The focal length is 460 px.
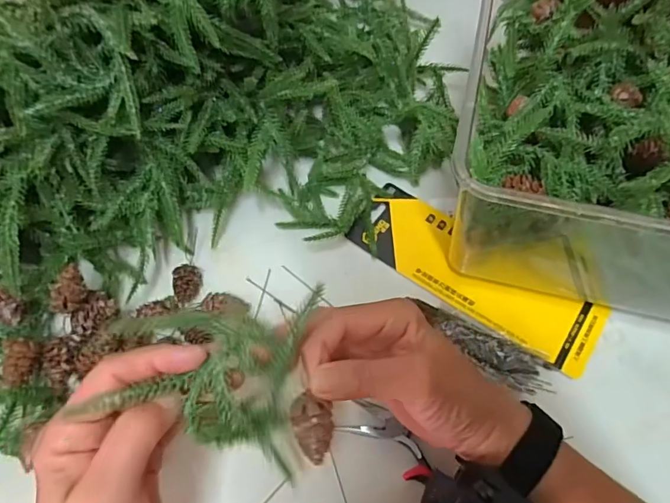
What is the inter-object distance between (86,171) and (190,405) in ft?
0.72

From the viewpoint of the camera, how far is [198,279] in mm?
392

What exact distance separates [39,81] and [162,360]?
0.847 ft

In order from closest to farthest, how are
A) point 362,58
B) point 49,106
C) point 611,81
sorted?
point 49,106
point 611,81
point 362,58

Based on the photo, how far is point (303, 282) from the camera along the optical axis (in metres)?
0.40

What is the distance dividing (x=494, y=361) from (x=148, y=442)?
25.3 cm

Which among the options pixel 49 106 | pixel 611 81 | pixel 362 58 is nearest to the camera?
pixel 49 106

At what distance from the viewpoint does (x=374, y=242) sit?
16.25 inches

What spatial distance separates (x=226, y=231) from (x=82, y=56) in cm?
17.9

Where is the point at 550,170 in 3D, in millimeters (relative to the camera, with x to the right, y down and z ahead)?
(153, -57, 327)

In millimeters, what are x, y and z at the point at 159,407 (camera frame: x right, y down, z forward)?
(-83, 74, 218)

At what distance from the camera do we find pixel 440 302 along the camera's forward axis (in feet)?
1.26

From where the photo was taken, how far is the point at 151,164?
382 mm

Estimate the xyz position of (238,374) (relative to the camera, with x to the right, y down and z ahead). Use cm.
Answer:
(-5.3, 6.7, 25.1)

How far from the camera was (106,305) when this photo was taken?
341mm

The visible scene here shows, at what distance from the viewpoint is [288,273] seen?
405 mm

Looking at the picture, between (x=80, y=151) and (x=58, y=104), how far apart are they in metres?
0.04

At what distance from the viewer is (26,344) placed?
0.32m

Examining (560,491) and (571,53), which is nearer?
(560,491)

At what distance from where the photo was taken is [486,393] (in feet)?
0.85

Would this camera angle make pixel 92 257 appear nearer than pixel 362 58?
Yes

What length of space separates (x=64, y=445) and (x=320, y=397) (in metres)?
0.12

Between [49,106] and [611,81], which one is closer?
[49,106]
